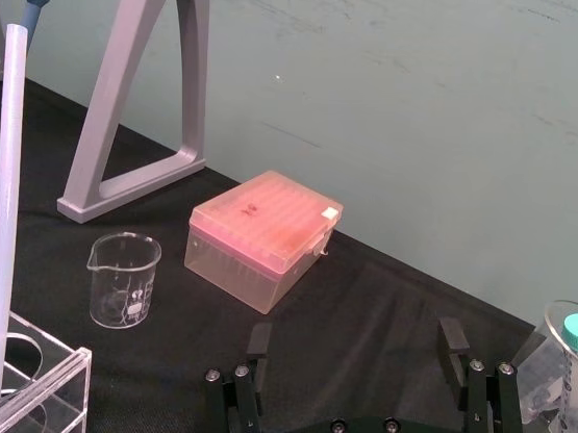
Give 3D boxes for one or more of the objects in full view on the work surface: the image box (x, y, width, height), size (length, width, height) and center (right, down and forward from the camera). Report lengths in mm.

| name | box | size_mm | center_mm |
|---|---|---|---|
| small glass beaker | [87, 232, 74, 97] | [37, 37, 50] | [-103, 40, 270] |

